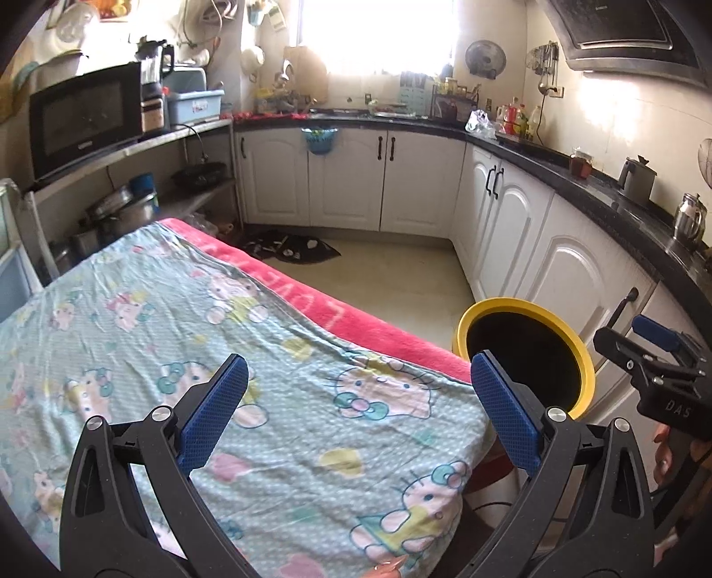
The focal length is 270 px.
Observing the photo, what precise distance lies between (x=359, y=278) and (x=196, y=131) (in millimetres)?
1078

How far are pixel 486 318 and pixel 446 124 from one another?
144.4 centimetres

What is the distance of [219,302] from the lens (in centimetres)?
35.0

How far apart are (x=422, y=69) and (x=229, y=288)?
1936mm

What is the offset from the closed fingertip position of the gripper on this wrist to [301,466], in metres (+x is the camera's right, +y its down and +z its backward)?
(-0.046, 0.124, -0.065)

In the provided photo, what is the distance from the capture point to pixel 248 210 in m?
1.57

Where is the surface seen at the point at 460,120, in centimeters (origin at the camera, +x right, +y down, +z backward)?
(69.5, -107.3, -148.1)

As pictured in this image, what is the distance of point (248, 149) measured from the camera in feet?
4.38

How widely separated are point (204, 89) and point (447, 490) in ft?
5.93

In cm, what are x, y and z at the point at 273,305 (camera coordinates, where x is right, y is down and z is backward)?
(-10.9, 3.0, -35.6)

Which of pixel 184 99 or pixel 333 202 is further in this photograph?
pixel 333 202

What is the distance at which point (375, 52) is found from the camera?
1.40 m

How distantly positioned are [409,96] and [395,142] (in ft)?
2.01

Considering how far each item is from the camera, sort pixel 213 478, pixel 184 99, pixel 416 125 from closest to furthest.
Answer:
pixel 213 478, pixel 184 99, pixel 416 125

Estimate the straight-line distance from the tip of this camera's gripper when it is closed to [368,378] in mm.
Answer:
160

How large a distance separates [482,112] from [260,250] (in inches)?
59.28

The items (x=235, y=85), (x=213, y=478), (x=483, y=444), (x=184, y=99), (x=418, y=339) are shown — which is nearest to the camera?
(x=213, y=478)

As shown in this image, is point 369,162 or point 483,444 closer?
point 483,444

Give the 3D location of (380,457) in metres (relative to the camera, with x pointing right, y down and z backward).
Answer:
(0.023, 0.155, -0.207)

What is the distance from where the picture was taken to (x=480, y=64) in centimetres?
129.0

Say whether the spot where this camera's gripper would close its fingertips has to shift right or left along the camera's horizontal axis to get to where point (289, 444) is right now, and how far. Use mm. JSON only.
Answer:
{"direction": "left", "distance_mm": 59}

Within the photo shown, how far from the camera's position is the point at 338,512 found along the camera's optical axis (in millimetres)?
162

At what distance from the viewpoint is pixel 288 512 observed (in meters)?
0.16

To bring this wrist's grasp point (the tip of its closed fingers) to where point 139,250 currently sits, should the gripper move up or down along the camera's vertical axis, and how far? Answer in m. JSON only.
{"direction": "up", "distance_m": 0.104}

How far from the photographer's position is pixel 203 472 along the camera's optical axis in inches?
6.77

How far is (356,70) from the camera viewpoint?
148.5cm

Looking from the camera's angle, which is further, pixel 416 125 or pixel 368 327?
pixel 416 125
